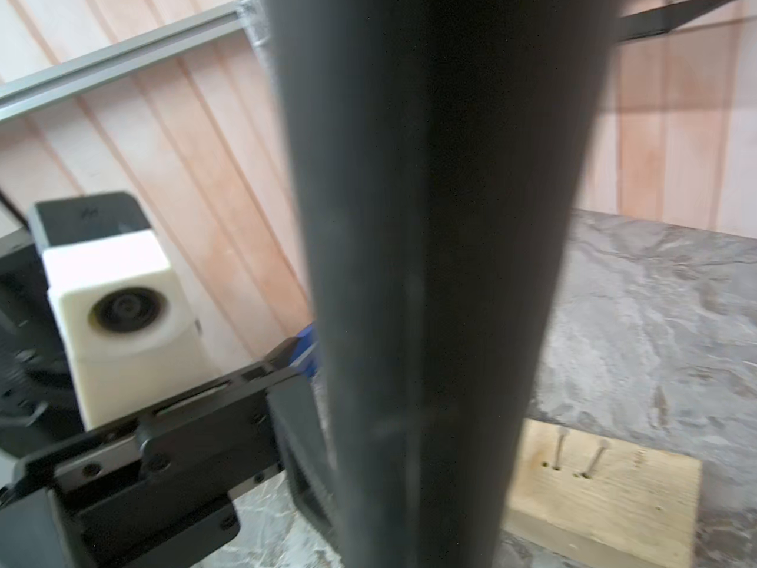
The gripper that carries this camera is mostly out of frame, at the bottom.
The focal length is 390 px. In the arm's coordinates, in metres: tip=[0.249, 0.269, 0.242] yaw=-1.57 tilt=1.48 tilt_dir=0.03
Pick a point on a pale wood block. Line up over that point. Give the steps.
Pale wood block: at (607, 519)
Where the gripper would land: below the image
Error right in the image ≈ 0.074 m
Error up in the image ≈ 0.111 m
Image right, in the arm's axes = (cos(yaw), sin(yaw)) = (cos(-1.57), sin(-1.57)) = (0.001, -1.000)
Image up, in the arm's axes = (-sin(yaw), cos(yaw)) = (1.000, 0.001)
Move = error right × image right + error up × image up = 0.074 × (0.001, -1.000) + 0.111 × (1.000, 0.001) = (0.111, -0.074) m
Target = tip + move = (0.249, 0.269) + (0.111, -0.074) = (0.360, 0.195) m
Length of the move = √(0.111² + (-0.074)²) = 0.133 m
Lined up before moving (within 0.02 m)? 0.133 ≥ 0.02, so no
